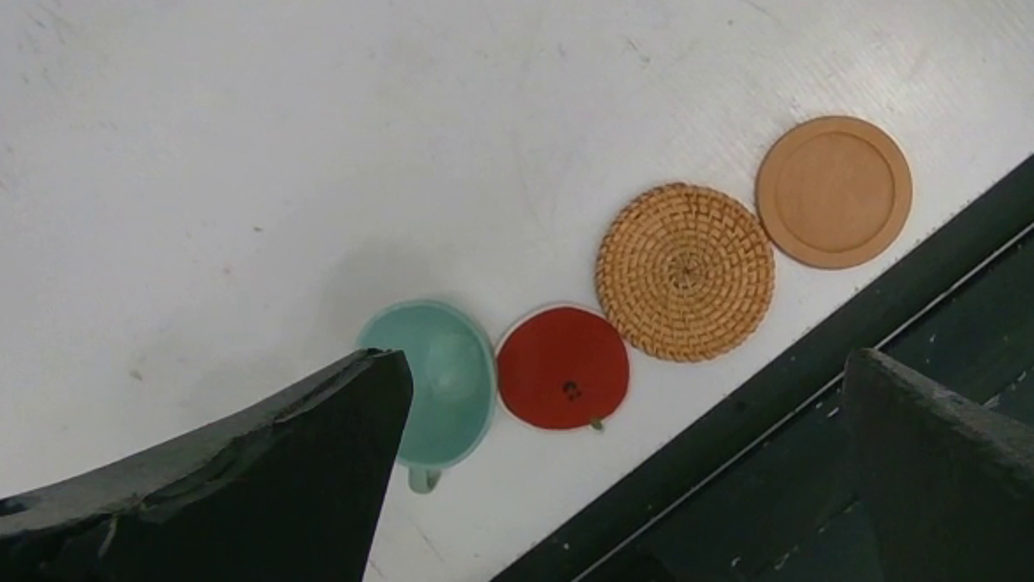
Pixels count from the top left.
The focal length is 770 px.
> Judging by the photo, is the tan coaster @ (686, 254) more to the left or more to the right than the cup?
right
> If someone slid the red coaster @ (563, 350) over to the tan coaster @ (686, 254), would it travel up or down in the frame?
up
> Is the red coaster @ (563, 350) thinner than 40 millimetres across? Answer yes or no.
no
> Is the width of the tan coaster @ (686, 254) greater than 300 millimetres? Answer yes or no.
no
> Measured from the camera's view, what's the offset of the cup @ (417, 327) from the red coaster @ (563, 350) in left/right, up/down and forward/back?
85 millimetres left; 16 millimetres up; 21 millimetres back
